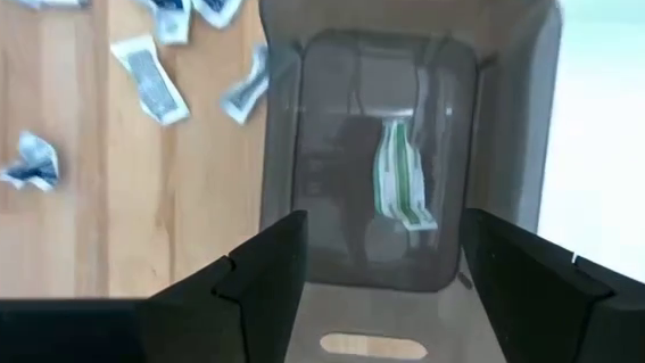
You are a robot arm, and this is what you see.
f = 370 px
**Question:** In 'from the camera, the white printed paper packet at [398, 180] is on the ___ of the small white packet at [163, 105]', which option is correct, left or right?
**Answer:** right

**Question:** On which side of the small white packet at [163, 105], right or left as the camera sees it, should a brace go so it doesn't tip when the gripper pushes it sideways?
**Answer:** left

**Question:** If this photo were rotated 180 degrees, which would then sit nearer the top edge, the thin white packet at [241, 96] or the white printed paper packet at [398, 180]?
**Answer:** the white printed paper packet

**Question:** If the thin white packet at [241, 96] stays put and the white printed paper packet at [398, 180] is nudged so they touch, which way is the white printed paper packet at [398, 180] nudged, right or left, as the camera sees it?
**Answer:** left

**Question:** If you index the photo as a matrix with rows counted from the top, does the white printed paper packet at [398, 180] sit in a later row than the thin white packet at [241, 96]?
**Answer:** yes

